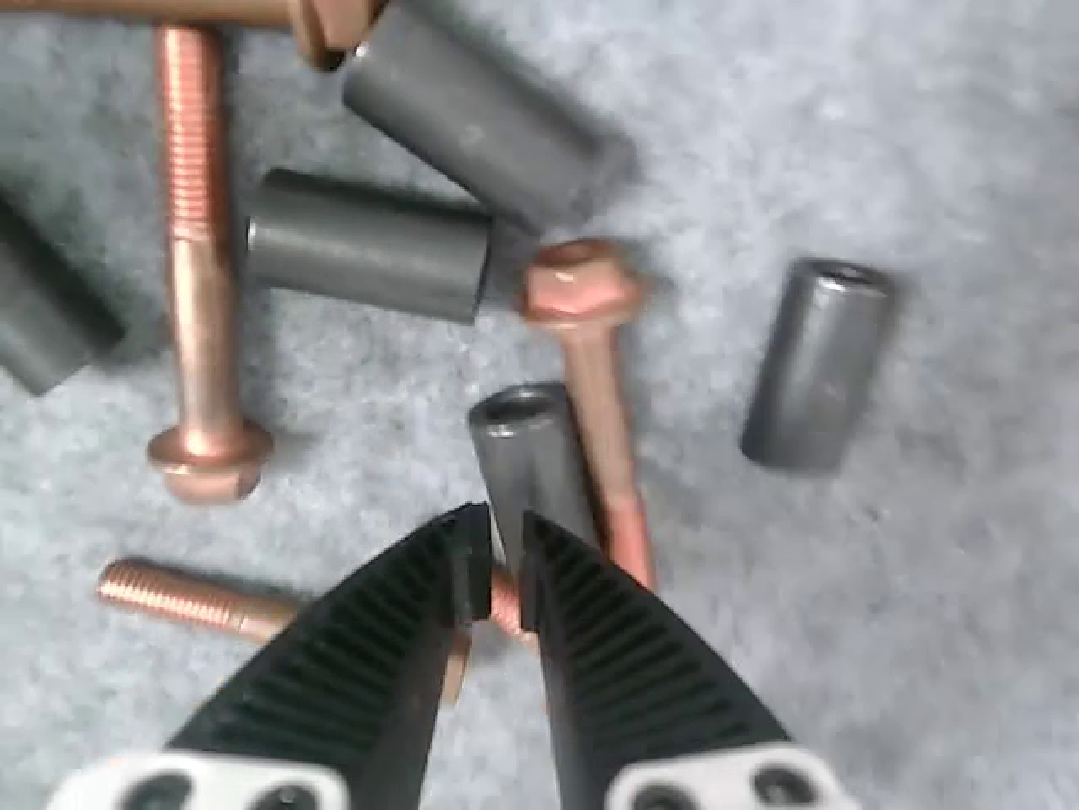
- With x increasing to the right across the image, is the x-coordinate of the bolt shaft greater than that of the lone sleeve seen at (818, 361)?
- no
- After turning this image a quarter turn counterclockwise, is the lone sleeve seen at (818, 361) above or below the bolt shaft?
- above
